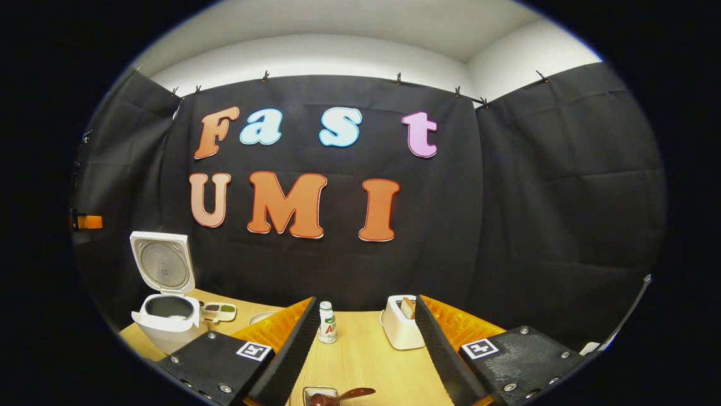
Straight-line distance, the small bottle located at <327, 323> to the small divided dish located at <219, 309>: 502 millimeters.
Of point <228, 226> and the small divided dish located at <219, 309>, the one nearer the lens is the small divided dish located at <219, 309>.
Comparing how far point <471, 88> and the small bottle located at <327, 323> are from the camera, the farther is point <471, 88>.
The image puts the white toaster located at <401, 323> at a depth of 449 millimeters.
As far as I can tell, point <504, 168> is 789 millimeters from the camera.
